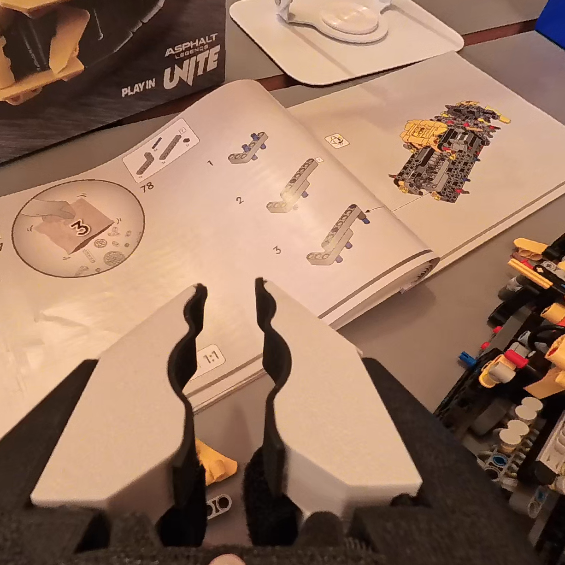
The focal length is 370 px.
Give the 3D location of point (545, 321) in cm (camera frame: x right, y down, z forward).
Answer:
(14.8, 2.6, 23.4)

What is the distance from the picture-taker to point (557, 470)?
0.529 ft

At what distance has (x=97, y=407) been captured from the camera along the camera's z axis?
7.3 centimetres

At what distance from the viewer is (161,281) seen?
22.4 centimetres

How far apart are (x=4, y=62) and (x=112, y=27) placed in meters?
0.074

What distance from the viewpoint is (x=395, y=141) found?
1.133 ft

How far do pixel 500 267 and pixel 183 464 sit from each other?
0.924 ft

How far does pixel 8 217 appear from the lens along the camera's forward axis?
231 millimetres

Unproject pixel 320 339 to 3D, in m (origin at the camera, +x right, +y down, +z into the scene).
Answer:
(0.009, 0.016, 0.102)

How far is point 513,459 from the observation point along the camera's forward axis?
0.180 m

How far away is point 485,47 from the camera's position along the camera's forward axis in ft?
1.558

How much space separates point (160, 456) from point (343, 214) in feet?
0.641

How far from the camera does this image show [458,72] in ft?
1.411

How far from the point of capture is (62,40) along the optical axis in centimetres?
23.8

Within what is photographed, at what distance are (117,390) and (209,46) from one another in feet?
1.058

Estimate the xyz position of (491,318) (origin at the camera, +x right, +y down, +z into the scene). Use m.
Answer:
(0.129, 0.025, 0.252)
